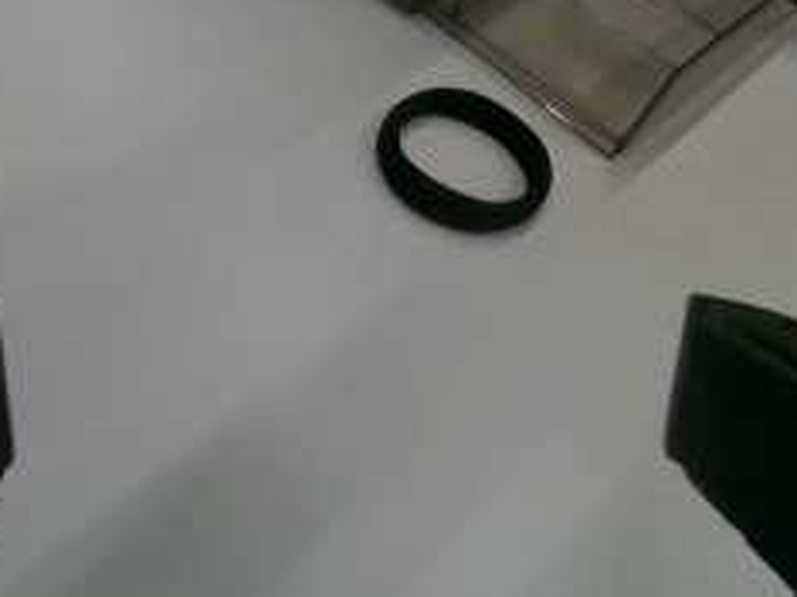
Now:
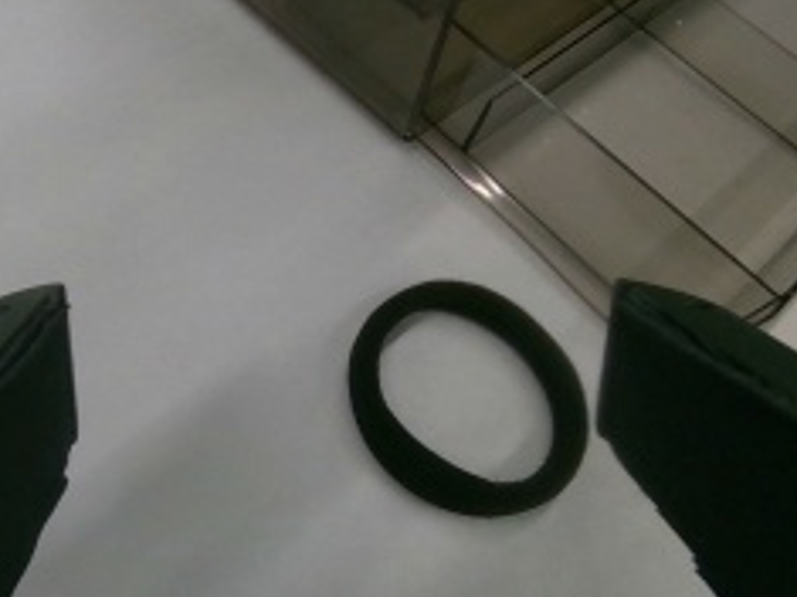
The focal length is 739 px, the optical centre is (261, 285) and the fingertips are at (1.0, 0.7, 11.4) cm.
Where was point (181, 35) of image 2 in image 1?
out of view
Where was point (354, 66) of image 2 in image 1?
out of view
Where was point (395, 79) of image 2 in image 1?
out of view
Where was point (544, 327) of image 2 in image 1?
[519, 117]
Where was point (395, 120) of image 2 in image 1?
out of view
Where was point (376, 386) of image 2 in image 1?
[399, 150]
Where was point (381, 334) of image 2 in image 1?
[398, 126]
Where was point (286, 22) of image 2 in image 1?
out of view
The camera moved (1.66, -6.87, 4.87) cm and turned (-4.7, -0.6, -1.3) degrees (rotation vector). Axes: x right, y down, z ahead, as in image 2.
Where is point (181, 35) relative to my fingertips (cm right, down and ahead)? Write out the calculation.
In image 1: out of view, so can't triangulate
Depth by eye ≈ 18.6 cm
Right of the camera = (x - centre x) * depth / focal length = (181 - 261) * 18.6 / 739 = -2.0 cm
Down from the camera = (y - centre y) * depth / focal length = (35 - 285) * 18.6 / 739 = -6.3 cm
From the fingertips = (right, down, depth) - fingertips = (-2.0, -6.3, 18.6) - (1.0, 0.7, 11.4) = (-3.0, -7.0, 7.2) cm
Between the fingers? no
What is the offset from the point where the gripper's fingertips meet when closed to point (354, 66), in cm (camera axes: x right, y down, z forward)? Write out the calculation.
In image 1: out of view, so can't triangulate
Depth by eye ≈ 17.0 cm
Right of the camera = (x - centre x) * depth / focal length = (354 - 261) * 17.0 / 739 = 2.1 cm
Down from the camera = (y - centre y) * depth / focal length = (66 - 285) * 17.0 / 739 = -5.0 cm
From the fingertips = (right, down, depth) - fingertips = (2.1, -5.0, 17.0) - (1.0, 0.7, 11.4) = (1.1, -5.7, 5.6) cm
Between the fingers? no
